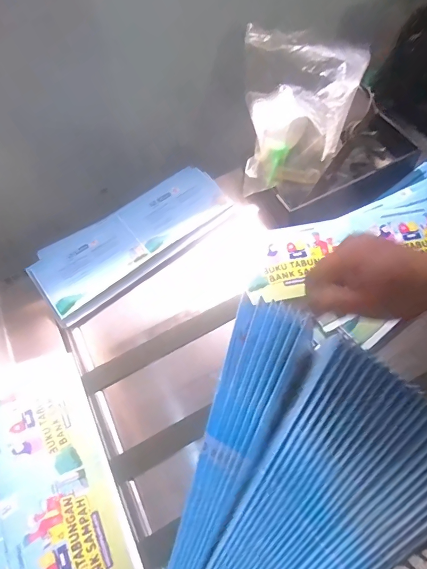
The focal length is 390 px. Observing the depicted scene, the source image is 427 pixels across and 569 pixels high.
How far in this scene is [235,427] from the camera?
365 millimetres

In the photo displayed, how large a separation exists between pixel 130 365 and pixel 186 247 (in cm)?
18.8

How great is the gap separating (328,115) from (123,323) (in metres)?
0.430

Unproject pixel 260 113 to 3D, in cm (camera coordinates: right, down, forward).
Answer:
(6.8, -25.1, 57.9)

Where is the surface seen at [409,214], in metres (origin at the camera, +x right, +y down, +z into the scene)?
(0.269, -0.096, 0.542)

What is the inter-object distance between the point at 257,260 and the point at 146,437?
267 millimetres

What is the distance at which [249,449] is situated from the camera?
0.361 metres

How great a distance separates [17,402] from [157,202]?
34.8 cm

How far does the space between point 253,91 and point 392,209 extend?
275mm

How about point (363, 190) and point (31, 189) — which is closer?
point (363, 190)

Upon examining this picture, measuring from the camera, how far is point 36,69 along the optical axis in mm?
721

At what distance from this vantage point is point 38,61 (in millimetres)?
718

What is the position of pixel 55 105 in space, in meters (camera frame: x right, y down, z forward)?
(-0.305, -0.347, 0.762)

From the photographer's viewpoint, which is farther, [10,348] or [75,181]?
[75,181]

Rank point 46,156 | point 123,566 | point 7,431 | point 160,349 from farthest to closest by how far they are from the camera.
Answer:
point 46,156 → point 160,349 → point 7,431 → point 123,566

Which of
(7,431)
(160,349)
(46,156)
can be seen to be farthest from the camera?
(46,156)

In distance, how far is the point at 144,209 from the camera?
63.0 centimetres

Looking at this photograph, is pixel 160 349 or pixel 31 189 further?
pixel 31 189

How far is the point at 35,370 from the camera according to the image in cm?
52.3

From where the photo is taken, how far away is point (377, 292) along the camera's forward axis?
0.333 metres

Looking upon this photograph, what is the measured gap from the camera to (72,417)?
489 millimetres

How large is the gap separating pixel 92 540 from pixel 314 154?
558mm

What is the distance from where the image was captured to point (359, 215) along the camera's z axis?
1.804ft
